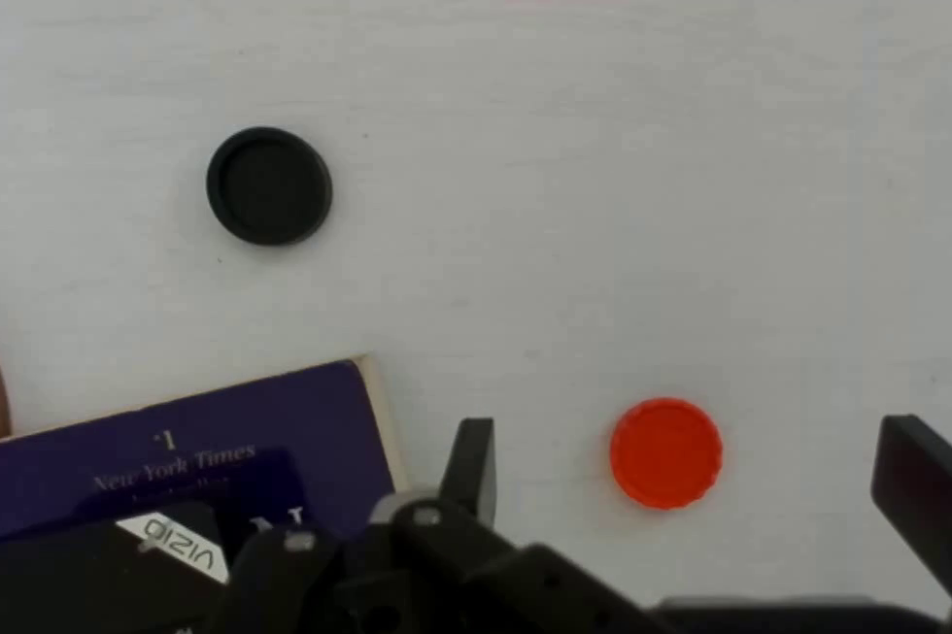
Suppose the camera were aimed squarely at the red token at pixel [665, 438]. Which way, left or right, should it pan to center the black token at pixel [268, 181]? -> left
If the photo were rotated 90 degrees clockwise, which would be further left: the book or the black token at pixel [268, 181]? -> the book
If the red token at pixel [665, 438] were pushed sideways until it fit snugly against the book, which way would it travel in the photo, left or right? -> left
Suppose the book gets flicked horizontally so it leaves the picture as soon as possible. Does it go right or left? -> left
